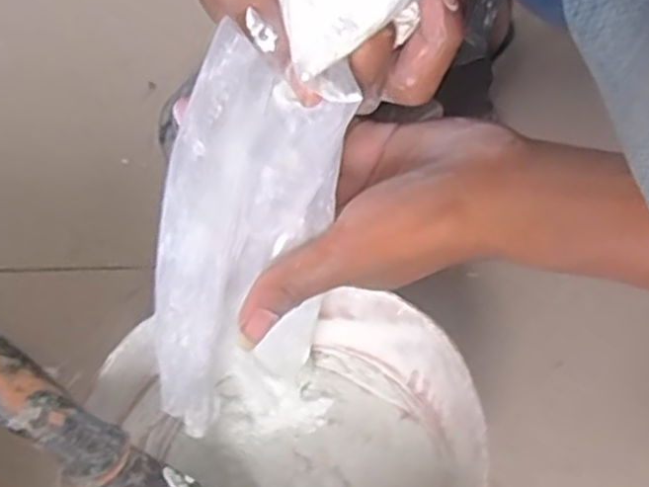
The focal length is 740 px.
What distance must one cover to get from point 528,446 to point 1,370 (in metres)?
0.268

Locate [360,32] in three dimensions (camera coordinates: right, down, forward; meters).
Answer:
(0.013, -0.071, 0.264)

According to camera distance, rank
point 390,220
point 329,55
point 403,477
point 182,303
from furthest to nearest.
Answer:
point 403,477
point 182,303
point 390,220
point 329,55

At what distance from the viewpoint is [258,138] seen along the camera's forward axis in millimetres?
304

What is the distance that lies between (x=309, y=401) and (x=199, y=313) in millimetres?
112

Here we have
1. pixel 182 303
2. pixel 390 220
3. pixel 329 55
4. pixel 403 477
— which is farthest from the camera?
pixel 403 477

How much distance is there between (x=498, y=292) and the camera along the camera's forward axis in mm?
431

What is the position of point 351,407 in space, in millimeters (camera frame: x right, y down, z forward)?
(16, 95, 423)

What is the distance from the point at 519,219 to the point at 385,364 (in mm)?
160

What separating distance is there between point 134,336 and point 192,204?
0.084 m

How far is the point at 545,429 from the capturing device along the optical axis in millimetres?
409

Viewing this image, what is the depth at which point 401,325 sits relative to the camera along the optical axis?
1.284 feet

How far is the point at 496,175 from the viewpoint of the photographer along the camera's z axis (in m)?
0.296

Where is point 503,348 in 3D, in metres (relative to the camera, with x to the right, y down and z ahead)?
(0.105, 0.062, 0.424)

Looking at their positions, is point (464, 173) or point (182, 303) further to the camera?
point (182, 303)

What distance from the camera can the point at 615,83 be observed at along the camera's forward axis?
5.59 inches

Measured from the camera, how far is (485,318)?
427 mm

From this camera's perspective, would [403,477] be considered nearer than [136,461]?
No

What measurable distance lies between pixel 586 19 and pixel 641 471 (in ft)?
1.070

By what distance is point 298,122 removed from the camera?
0.299 m

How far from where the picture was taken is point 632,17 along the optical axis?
0.139 meters
